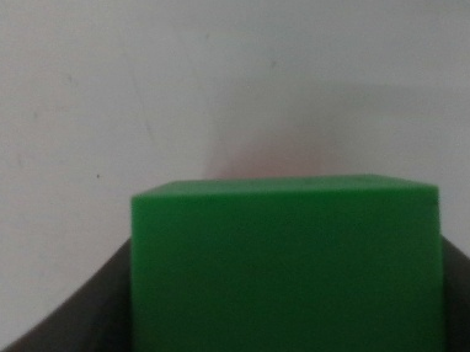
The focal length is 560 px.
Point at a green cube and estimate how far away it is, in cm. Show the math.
Position in the image: (286, 264)
Edges: (132, 263), (441, 263)
Size in pixels = 441 − 132 = 309 px
Physical size ≈ 5.4 cm
Distance = focal length × physical size ÷ size in pixels = 560 × 5.4 ÷ 309 = 9.8 cm
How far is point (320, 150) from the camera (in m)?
0.22
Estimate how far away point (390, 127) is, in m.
0.23
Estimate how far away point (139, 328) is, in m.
0.10
